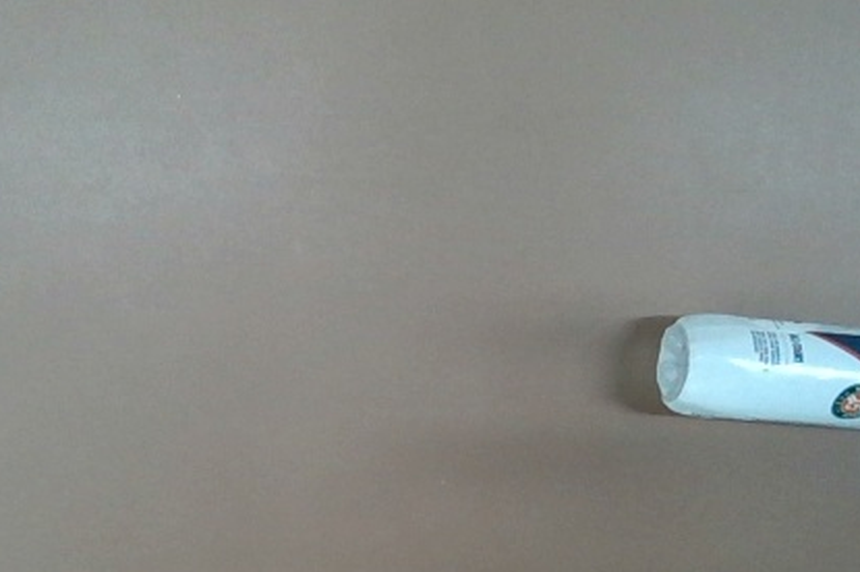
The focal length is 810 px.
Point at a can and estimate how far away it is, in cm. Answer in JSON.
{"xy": [827, 372], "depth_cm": 54.7}
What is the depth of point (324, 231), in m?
0.600
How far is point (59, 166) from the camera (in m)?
0.590
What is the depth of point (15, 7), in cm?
56.9
